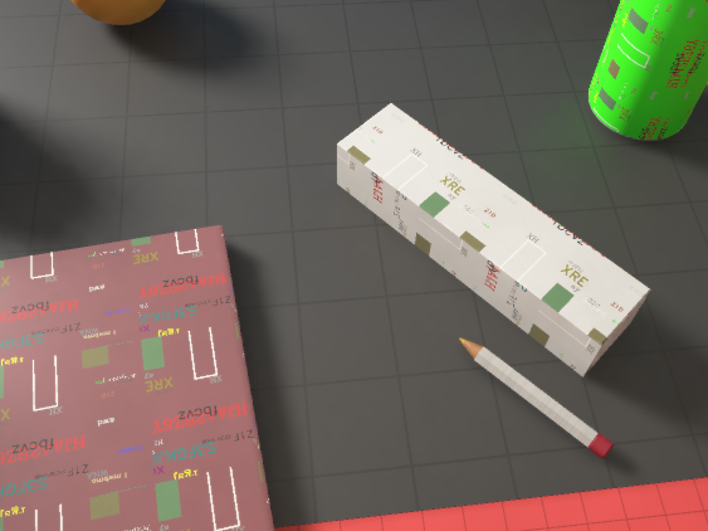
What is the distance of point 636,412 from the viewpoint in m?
0.41

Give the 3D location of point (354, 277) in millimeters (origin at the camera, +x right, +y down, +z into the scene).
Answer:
(0, 7, 453)

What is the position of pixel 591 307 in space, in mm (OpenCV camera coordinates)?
(119, 21, 402)

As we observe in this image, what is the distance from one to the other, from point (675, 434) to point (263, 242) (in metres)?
0.24

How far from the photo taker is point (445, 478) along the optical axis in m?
0.39

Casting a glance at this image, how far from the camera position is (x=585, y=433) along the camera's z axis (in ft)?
1.30

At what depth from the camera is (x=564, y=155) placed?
0.51 meters

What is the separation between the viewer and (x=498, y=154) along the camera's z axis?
19.85 inches

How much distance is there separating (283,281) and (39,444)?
0.481 feet

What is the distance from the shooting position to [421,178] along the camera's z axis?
445 millimetres

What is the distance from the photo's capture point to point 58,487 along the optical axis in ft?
1.22

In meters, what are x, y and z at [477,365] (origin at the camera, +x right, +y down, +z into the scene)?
(0.065, 0.053, 0.425)

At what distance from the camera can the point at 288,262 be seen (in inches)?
18.02

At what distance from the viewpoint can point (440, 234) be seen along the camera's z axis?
437 mm
